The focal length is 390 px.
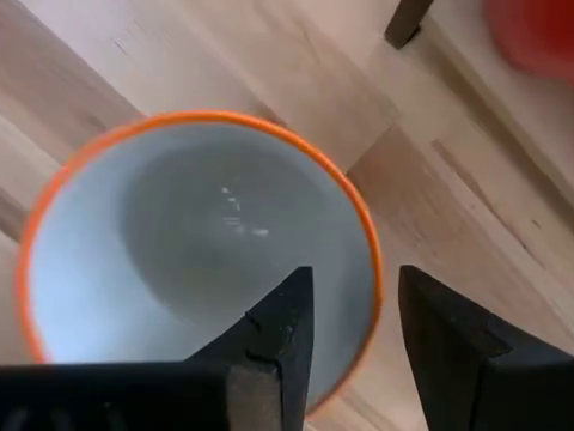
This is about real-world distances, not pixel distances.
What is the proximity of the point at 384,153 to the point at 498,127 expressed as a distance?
0.062 metres

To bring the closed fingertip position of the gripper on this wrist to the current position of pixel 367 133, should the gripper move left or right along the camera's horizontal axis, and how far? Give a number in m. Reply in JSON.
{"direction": "right", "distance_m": 0.020}

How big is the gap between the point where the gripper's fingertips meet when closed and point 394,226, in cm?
10.0

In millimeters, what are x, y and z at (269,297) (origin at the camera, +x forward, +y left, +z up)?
(84, 4, -17)

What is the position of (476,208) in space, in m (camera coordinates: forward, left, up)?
(0.199, -0.101, 0.004)

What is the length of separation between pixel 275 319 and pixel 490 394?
3.8 centimetres

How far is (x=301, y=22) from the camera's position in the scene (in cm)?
18.4

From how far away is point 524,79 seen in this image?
0.145 meters

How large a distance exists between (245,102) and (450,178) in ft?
0.364

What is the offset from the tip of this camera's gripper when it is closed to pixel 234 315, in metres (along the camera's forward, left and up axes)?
(0.052, 0.042, -0.021)

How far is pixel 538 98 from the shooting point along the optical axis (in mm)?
147

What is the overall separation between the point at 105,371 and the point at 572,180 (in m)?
0.182

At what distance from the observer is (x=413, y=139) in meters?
0.193

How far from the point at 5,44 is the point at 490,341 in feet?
0.739

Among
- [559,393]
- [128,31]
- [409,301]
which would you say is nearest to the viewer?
[559,393]

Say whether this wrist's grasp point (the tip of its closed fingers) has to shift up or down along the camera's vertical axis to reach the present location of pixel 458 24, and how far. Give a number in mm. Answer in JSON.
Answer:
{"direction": "up", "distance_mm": 92}

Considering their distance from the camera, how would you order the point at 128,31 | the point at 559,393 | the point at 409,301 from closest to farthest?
1. the point at 559,393
2. the point at 409,301
3. the point at 128,31

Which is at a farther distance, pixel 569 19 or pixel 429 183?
pixel 429 183

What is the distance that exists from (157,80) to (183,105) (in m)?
0.016

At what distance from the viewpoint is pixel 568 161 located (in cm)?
15.1

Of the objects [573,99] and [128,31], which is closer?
[573,99]

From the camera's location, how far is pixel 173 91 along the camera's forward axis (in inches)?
7.45

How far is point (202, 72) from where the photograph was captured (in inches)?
7.40

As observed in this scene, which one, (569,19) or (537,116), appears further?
(537,116)

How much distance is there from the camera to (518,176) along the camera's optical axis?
0.643 feet

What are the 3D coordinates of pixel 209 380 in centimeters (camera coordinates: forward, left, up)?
(3.5, 0.7, -1.5)

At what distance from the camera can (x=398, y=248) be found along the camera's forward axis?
0.664 ft
